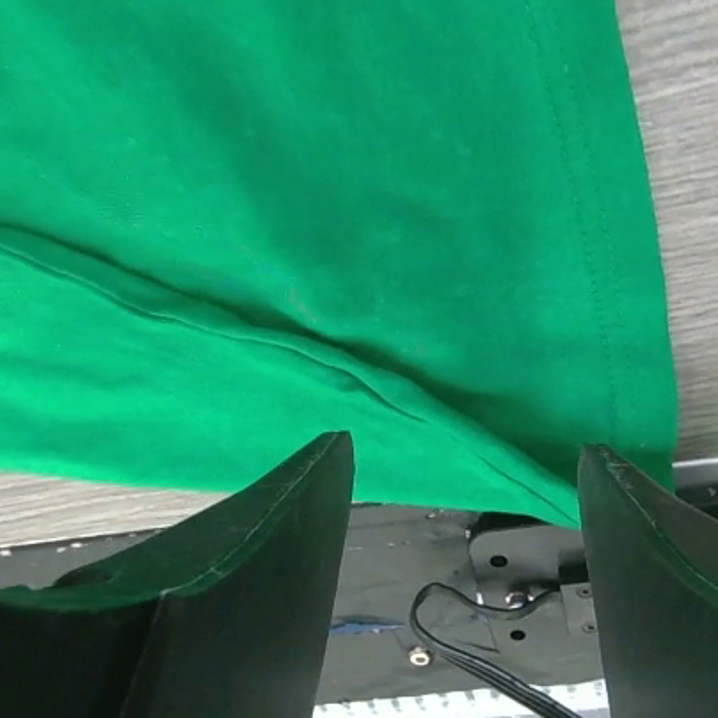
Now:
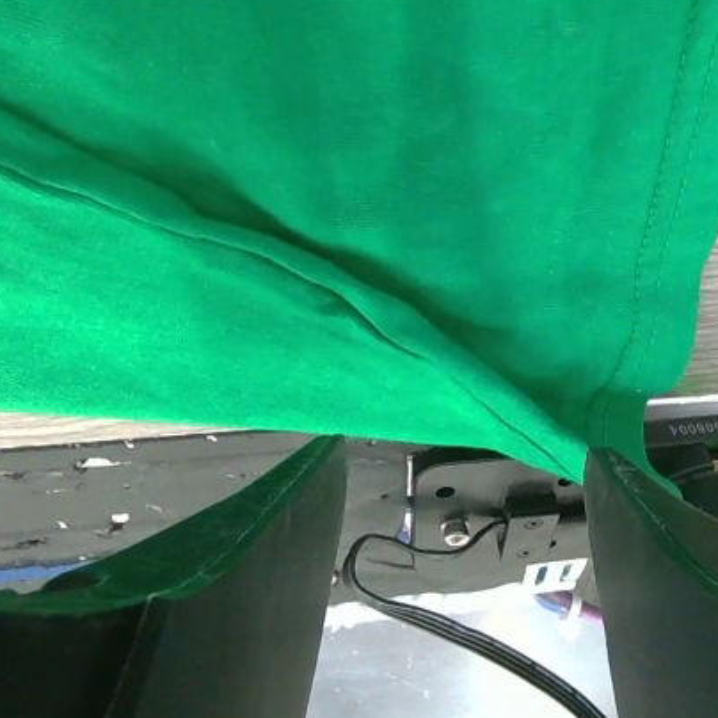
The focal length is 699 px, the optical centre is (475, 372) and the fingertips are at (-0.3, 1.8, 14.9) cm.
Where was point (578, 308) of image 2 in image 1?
[557, 370]
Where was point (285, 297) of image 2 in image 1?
[315, 381]
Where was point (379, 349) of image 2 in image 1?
[396, 419]
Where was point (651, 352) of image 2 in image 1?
[638, 405]
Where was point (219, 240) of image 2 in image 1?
[260, 339]
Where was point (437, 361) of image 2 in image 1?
[434, 422]
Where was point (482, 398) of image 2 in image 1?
[480, 454]
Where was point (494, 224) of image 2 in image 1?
[462, 305]
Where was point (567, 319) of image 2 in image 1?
[550, 381]
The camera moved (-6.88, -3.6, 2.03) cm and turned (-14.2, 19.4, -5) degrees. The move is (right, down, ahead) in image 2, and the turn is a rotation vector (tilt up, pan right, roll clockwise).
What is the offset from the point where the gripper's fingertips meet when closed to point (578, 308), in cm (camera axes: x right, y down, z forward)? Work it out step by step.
Same point in image 1: (557, 370)
Lens distortion: small
With the camera's turn undone = (557, 370) rotated by (14.2, -19.4, 5) degrees = (323, 187)
Parallax in x = 323 - 578 = -255 px
Pixels from centre = 323 - 475 = -152 px
Depth = (focal length · move right - pixels from centre · move ahead) / parallax = (699 · (-6.88) - (-152) · 2.03) / (-255) = (-4809.12 - (-308.56)) / (-255) = -4500.56 / (-255) = 17.6 cm
Right of the camera = (x - centre x) · depth / focal length = (578 - 475) · 17.6 / 699 = 2.6 cm
Down from the camera = (y - centre y) · depth / focal length = (308 - 372) · 17.6 / 699 = -1.6 cm
Offset = (right, down, depth) - fingertips = (2.6, -1.6, 17.6) - (-0.3, 1.8, 14.9) = (2.9, -3.4, 2.7) cm
Between the fingers? no
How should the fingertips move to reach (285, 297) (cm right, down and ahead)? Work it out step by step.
Same point in image 1: (315, 381)
Lens distortion: small
With the camera's turn undone = (315, 381) rotated by (14.2, -19.4, 5) degrees = (30, 162)
Parallax in x = 30 - 285 = -255 px
Pixels from centre = 30 - 475 = -445 px
Depth = (focal length · move right - pixels from centre · move ahead) / parallax = (699 · (-6.88) - (-445) · 2.03) / (-255) = (-4809.12 - (-903.35)) / (-255) = -3905.77 / (-255) = 15.3 cm
Right of the camera = (x - centre x) · depth / focal length = (285 - 475) · 15.3 / 699 = -4.2 cm
Down from the camera = (y - centre y) · depth / focal length = (297 - 372) · 15.3 / 699 = -1.6 cm
Offset = (right, down, depth) - fingertips = (-4.2, -1.6, 15.3) - (-0.3, 1.8, 14.9) = (-3.9, -3.4, 0.4) cm
Between the fingers? no
